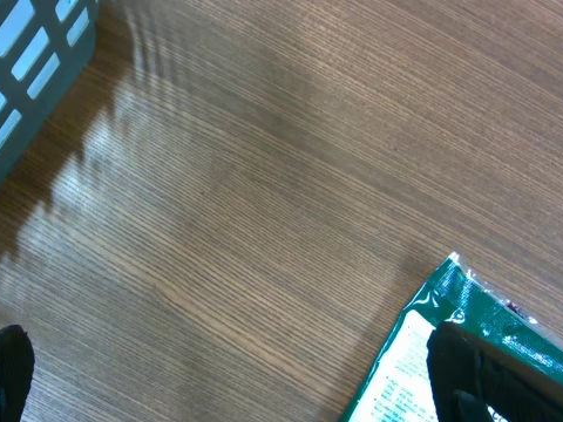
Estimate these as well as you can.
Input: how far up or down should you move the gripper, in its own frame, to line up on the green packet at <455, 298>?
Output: down: 3.5 in
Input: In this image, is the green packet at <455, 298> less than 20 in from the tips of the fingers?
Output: yep
